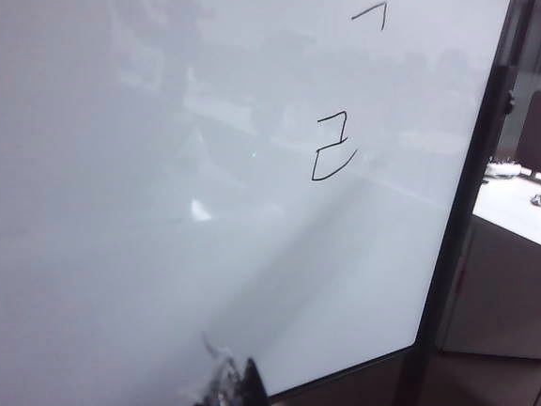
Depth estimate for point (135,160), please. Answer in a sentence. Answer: Point (135,160) appears at a camera distance of 384 millimeters.
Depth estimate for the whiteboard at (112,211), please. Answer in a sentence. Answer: The whiteboard at (112,211) appears at a camera distance of 388 millimeters.
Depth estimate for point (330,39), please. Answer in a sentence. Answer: Point (330,39) appears at a camera distance of 454 millimeters.
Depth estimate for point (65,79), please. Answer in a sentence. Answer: Point (65,79) appears at a camera distance of 334 millimeters.
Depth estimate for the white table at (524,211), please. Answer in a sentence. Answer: The white table at (524,211) appears at a camera distance of 1332 millimeters.
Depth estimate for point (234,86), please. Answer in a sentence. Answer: Point (234,86) appears at a camera distance of 412 millimeters.
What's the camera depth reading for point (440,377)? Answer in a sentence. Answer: Measured from the camera, point (440,377) is 1703 millimeters away.
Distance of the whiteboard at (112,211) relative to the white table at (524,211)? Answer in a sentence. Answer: The segment joining the white table at (524,211) and the whiteboard at (112,211) has a length of 1334 millimeters.
